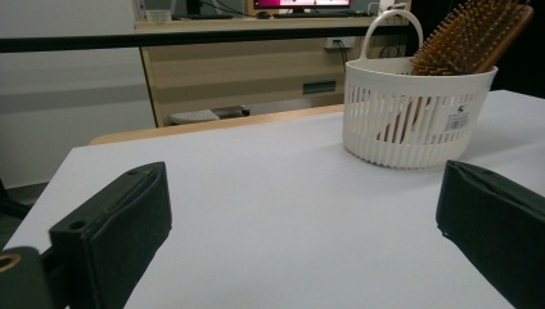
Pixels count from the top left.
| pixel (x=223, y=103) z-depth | 4.8 feet |
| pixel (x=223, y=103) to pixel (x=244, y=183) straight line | 4.1 feet |
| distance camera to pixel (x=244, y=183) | 0.9 feet |
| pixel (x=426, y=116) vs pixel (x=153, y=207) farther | Pixel (x=426, y=116) |
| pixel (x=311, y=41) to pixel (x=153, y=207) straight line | 5.1 feet |
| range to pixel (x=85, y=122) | 4.0 feet |
